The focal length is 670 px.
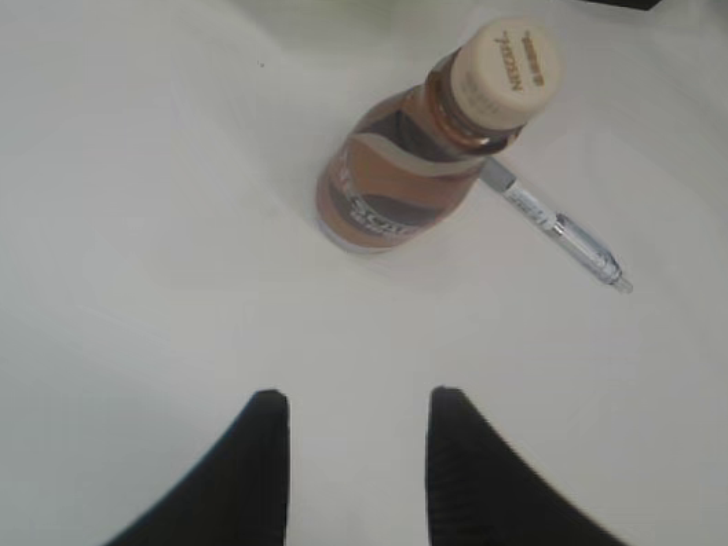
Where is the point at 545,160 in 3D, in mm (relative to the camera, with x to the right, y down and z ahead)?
(108, -67, 407)

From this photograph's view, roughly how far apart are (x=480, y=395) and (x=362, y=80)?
0.609 ft

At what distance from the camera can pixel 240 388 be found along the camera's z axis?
1.074ft

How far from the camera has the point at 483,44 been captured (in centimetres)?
20.7

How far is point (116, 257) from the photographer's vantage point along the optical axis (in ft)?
1.052

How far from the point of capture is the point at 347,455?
338mm

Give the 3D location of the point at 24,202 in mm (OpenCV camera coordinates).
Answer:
(-158, -33, 313)

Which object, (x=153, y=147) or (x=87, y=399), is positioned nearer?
(x=87, y=399)

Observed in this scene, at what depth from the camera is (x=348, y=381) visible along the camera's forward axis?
13.59 inches

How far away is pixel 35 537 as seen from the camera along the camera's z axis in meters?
0.290

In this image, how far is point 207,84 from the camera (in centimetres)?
35.1

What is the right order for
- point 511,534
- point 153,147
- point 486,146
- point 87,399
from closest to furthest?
point 511,534, point 486,146, point 87,399, point 153,147

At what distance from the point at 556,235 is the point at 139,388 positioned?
0.241 m

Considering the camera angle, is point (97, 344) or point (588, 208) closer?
point (97, 344)

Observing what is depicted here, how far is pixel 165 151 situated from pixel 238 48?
71 mm

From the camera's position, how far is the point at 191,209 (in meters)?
0.336

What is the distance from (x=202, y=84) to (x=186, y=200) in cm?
6.3

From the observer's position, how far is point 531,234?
15.51 inches

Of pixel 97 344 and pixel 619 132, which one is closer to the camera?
pixel 97 344

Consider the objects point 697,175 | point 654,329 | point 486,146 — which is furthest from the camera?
point 697,175

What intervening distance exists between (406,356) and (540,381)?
79 millimetres

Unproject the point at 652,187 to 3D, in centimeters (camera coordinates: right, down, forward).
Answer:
(17.9, -5.3, 42.7)

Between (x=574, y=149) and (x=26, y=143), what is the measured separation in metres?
0.303
